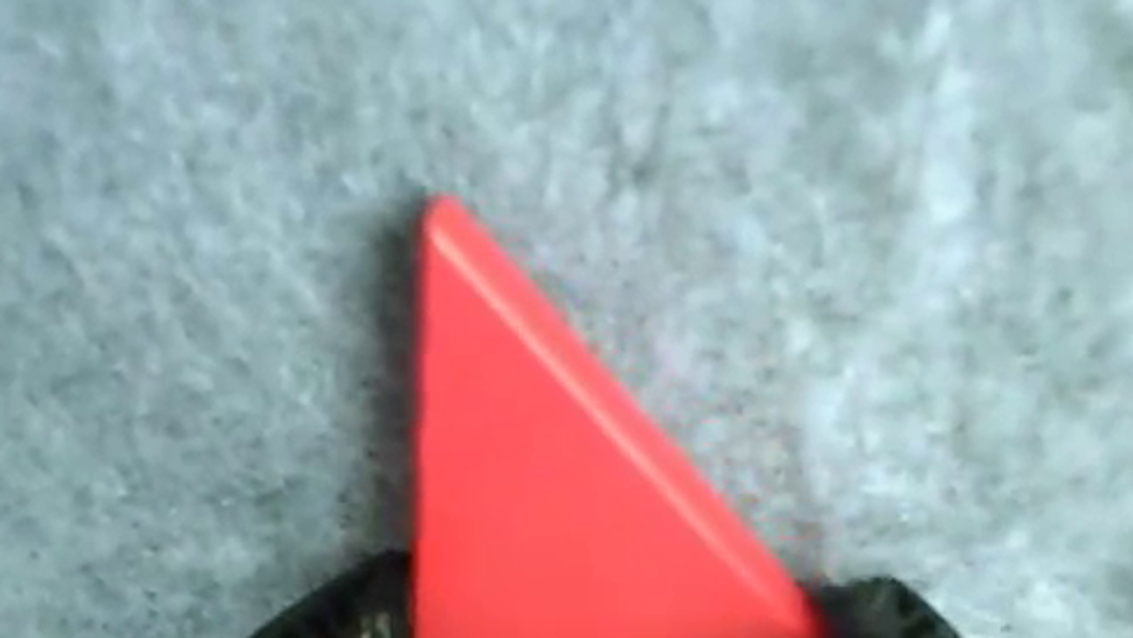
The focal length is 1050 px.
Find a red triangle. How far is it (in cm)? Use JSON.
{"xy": [613, 634], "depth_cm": 11.0}
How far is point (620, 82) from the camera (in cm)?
9.1
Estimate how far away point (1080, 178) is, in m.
0.090
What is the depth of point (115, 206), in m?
0.102
